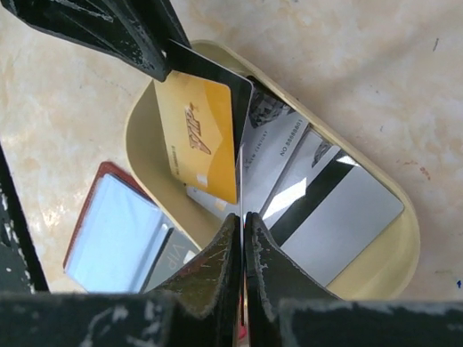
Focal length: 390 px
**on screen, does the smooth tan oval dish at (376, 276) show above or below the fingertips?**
Below.

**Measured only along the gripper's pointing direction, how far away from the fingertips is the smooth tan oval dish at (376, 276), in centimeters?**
1.3 cm.

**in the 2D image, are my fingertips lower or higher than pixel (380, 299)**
Higher.

